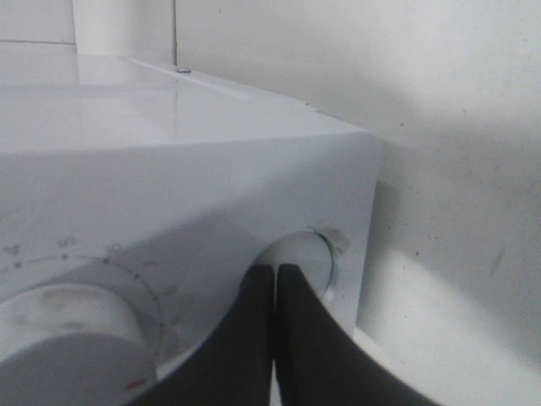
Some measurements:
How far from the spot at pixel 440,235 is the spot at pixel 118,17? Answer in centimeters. 47.6 centimeters
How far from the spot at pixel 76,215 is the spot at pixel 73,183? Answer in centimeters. 0.7 centimeters
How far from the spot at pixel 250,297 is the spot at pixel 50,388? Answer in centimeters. 4.2 centimeters
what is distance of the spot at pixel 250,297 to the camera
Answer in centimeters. 9.6 centimeters
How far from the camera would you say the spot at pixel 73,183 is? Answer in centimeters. 8.6 centimeters
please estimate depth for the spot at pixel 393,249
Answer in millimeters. 148 millimeters
